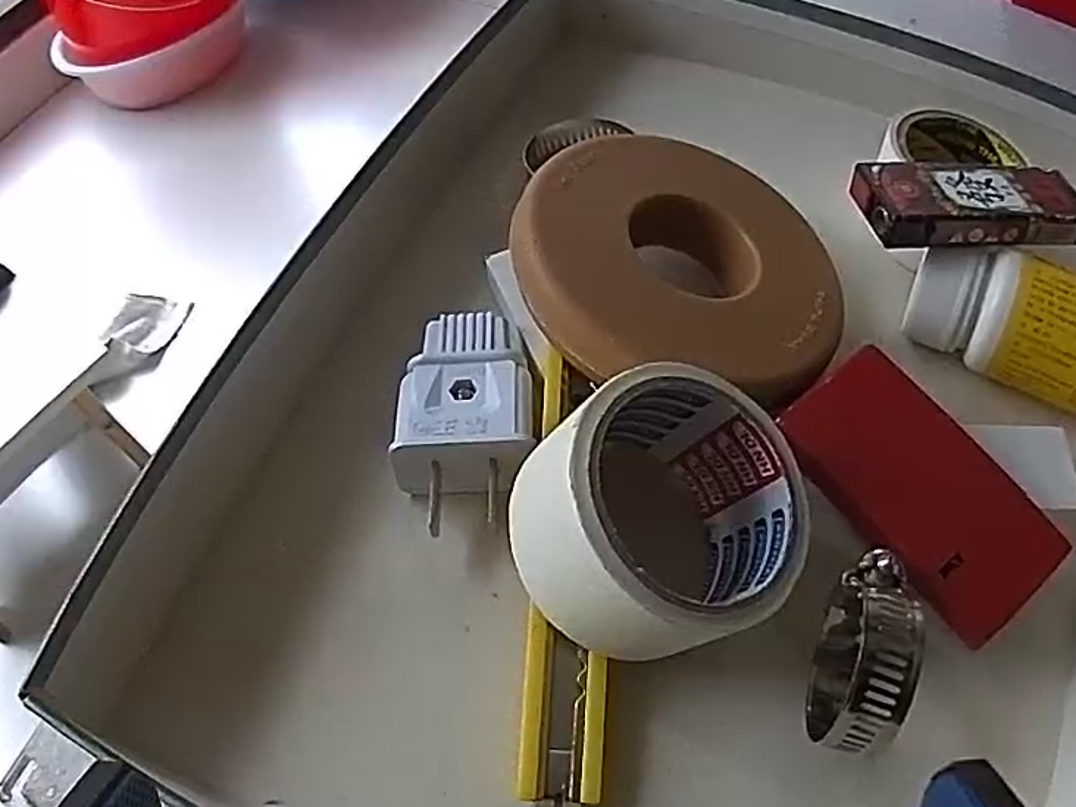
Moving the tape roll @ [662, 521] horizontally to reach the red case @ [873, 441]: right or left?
right

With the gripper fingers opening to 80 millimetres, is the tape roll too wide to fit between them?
No.

